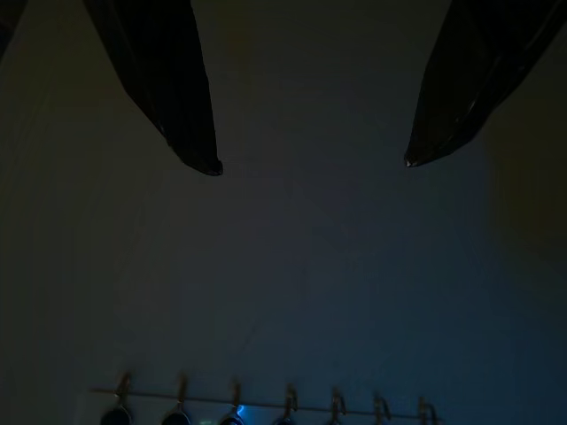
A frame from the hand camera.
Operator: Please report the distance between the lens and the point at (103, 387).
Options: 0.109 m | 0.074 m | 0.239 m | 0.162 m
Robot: 0.239 m
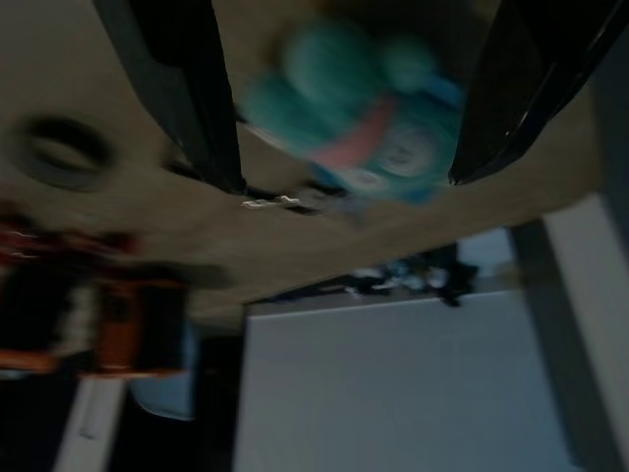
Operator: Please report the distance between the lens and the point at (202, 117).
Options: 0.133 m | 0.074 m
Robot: 0.074 m
